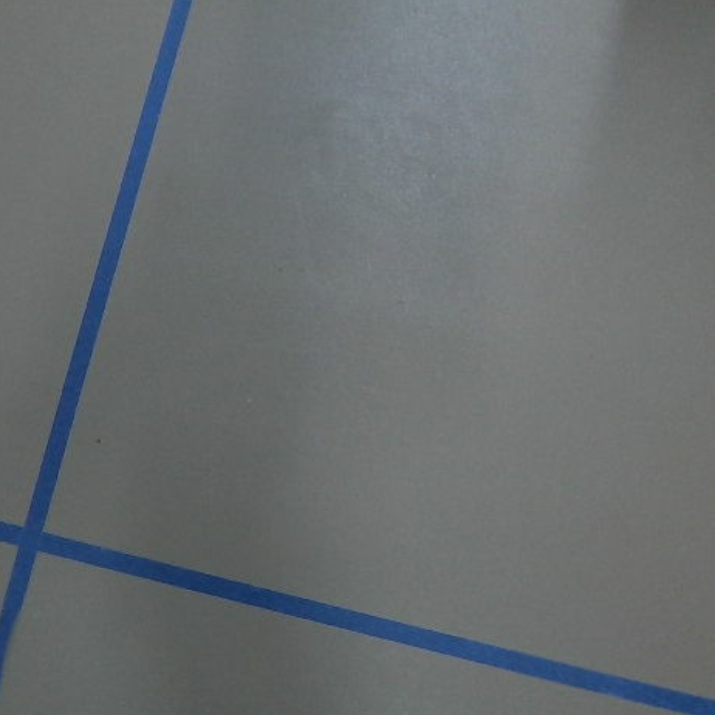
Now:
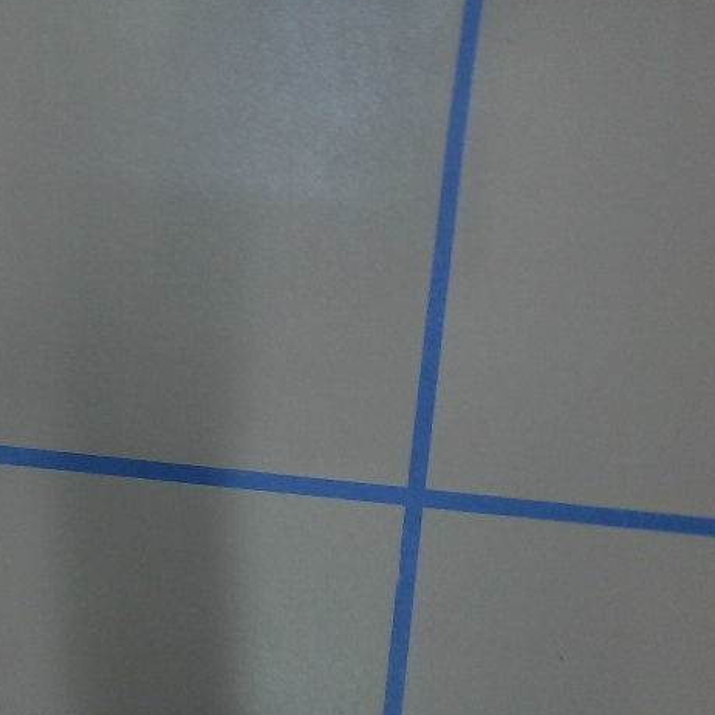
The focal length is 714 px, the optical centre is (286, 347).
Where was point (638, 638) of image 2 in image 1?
out of view
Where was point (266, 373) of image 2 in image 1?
[650, 574]
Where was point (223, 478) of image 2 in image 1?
[593, 681]
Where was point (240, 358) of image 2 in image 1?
[623, 553]
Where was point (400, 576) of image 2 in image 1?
out of view
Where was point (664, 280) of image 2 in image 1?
out of view
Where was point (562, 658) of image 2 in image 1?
out of view
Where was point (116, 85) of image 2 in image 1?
[520, 246]
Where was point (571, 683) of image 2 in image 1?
out of view
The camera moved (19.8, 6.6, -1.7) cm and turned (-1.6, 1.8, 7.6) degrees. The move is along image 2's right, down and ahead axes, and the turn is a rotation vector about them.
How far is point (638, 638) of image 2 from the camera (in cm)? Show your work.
Same point in image 1: out of view, so can't triangulate
Estimated depth ≈ 38.4 cm
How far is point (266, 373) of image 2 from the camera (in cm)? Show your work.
Same point in image 1: (650, 574)
Lens distortion: small
Corrected for the turn = (650, 574) rotated by (1.6, -1.8, -7.6) degrees = (644, 502)
Disparity in x = 644 - 266 = 378 px
Pixels from centre = 644 - 286 = 358 px
Depth = (focal length * move right - pixels from centre * move ahead) / disparity = (714 * 19.8 - 358 * (-1.7)) / 378 = (14137.2 - (-608.6)) / 378 = 14745.8 / 378 = 39.0 cm
